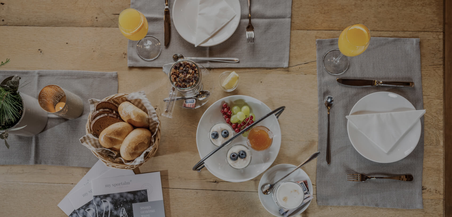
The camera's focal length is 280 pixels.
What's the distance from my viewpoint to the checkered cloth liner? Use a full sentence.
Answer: The photo places the checkered cloth liner at a depth of 28.1 inches.
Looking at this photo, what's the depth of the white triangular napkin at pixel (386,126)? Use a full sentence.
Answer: Measured from the camera, the white triangular napkin at pixel (386,126) is 29.2 inches away.
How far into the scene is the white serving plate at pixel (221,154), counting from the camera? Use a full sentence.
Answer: The distance from the camera to the white serving plate at pixel (221,154) comes out to 29.8 inches.
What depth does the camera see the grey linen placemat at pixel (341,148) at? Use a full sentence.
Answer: The grey linen placemat at pixel (341,148) is at a depth of 30.8 inches.
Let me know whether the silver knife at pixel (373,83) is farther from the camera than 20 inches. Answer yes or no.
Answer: yes
